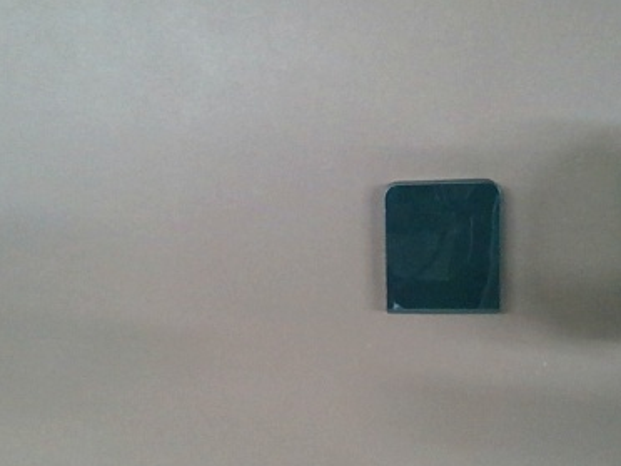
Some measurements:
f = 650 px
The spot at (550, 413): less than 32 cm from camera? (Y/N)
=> N.
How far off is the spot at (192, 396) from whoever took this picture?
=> 46.1 cm.
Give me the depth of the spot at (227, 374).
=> 45.5 cm.
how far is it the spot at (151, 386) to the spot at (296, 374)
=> 10.9 cm.
